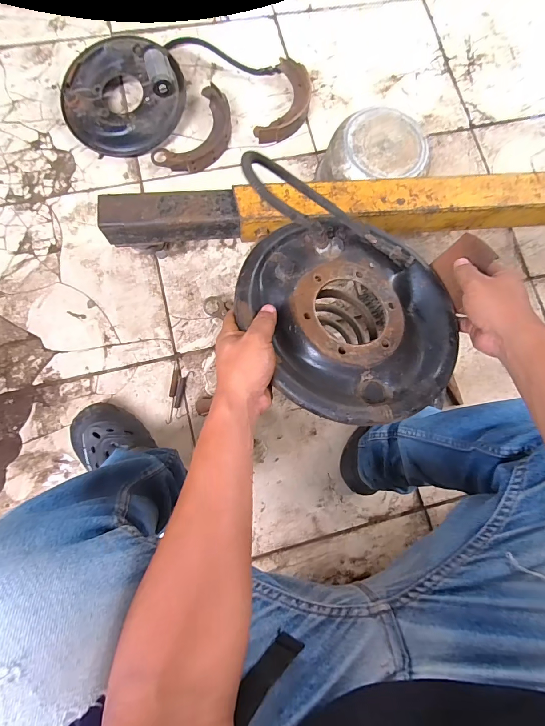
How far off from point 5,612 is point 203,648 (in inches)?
4.66

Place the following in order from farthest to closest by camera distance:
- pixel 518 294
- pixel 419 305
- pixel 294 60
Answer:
pixel 294 60
pixel 419 305
pixel 518 294

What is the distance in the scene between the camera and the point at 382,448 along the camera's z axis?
574 millimetres

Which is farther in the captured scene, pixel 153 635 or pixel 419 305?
pixel 419 305

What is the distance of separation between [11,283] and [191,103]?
55.7cm

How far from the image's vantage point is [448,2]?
90.5cm

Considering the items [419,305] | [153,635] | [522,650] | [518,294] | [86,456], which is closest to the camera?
[153,635]

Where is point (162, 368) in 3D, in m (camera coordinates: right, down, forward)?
(-0.220, 0.011, 0.705)

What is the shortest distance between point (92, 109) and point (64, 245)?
0.305 metres

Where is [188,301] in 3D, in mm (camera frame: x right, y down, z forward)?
(-175, -127, 735)

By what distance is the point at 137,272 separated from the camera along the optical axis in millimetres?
737

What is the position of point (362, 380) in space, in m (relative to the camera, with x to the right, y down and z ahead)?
(0.103, 0.020, 0.407)

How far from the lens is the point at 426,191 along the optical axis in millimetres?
628

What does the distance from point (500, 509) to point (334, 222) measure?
37.1cm

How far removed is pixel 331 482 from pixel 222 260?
20.00 inches

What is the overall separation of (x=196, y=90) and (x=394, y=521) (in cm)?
102.0

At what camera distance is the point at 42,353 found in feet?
2.290

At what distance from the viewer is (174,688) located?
0.207 meters

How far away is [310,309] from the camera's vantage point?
16.33 inches

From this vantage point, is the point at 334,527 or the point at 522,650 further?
the point at 334,527

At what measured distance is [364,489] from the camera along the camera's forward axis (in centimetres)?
65.9

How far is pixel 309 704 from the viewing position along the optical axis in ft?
0.918

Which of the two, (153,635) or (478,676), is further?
(478,676)
